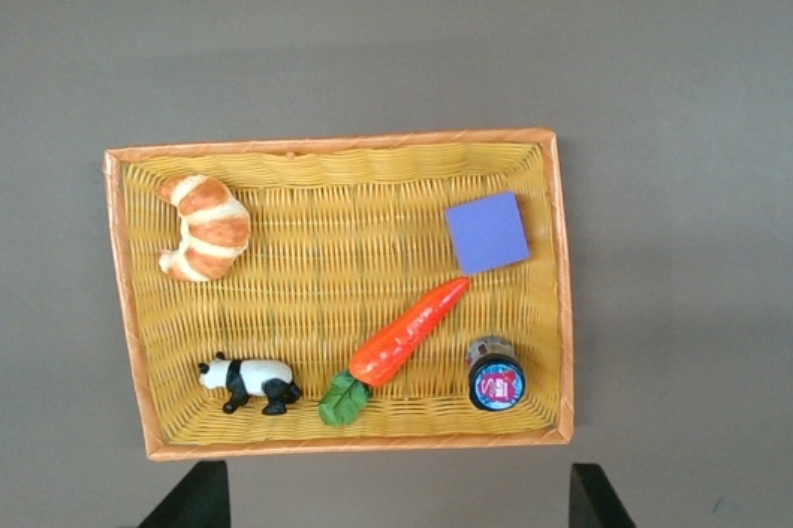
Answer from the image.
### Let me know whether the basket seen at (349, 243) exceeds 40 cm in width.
No

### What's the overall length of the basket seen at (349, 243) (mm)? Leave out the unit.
396

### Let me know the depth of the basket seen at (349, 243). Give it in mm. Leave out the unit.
567

